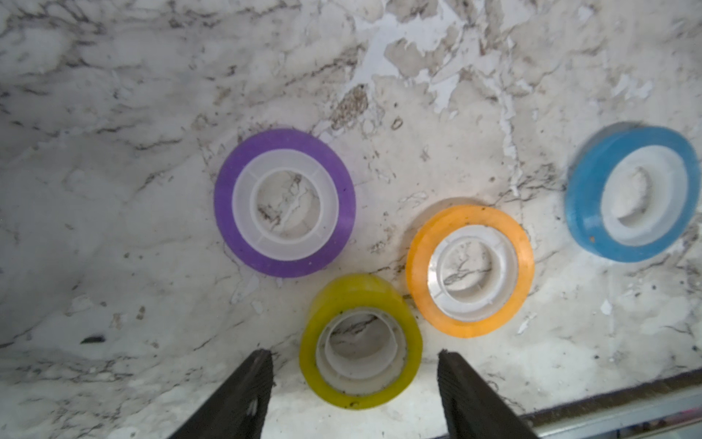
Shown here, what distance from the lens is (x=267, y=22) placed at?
0.298 feet

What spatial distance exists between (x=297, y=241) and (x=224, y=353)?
0.06m

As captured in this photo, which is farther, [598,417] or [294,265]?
[598,417]

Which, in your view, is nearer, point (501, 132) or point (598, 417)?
point (501, 132)

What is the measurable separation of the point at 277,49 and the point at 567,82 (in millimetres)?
119

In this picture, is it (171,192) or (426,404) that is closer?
(171,192)

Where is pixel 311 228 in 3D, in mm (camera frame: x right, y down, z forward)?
(-18, 2, 102)

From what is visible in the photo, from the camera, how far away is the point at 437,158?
104 millimetres

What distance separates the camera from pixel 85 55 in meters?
0.09

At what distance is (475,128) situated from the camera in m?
0.10

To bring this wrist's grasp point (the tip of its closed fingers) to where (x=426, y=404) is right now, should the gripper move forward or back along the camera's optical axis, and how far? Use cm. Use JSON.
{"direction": "forward", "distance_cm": 2.8}

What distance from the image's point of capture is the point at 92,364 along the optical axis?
10.6cm

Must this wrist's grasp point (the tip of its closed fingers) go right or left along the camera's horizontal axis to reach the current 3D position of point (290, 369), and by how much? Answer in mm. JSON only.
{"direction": "left", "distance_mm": 30}

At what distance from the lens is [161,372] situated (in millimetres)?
109

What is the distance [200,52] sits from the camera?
91mm

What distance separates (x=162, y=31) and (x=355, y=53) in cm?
7.0

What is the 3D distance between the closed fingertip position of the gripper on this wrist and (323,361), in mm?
14

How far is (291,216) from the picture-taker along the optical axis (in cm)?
10.2

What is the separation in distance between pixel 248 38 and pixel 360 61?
42 millimetres

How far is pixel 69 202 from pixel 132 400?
0.08m

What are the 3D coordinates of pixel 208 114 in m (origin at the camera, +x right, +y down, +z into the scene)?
(-0.056, -0.039, 0.094)

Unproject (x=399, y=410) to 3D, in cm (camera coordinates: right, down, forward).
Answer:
(2.2, 8.7, 12.2)

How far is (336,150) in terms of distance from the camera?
10.0 cm

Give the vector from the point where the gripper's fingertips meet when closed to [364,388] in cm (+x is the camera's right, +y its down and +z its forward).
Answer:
(0.4, 1.5, 0.9)

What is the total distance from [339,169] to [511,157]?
0.246ft
